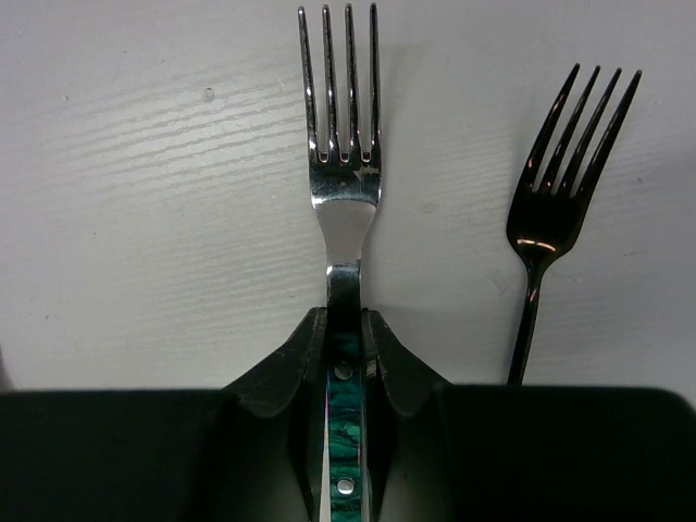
<question>In three-dimensional space, how far apart are pixel (x=424, y=381) and the black fork at pixel (x=555, y=218)? Round it.</question>
<answer>about 0.08 m</answer>
<question>How far away from the viewer does pixel (x=443, y=171) sit? Round it.</question>
<answer>about 0.14 m</answer>
<question>Now find how far the teal-handled silver fork at pixel (x=343, y=174) is from pixel (x=307, y=454). Round it.</question>
<answer>about 0.09 m</answer>
<question>What's the camera depth reading for the teal-handled silver fork at pixel (x=343, y=174)? Round it.</question>
<answer>about 0.14 m</answer>
<question>Camera distance of the black fork at pixel (x=555, y=218)? Round it.</question>
<answer>about 0.14 m</answer>
<question>depth of pixel (x=516, y=153)
Round it.</question>
<answer>about 0.14 m</answer>
<question>Pixel (x=422, y=306) is how far from pixel (x=523, y=335)? Round it.</question>
<answer>about 0.04 m</answer>
<question>I'd like to know which is nearer the camera: pixel (x=307, y=454) or pixel (x=422, y=306).</question>
<answer>pixel (x=307, y=454)</answer>
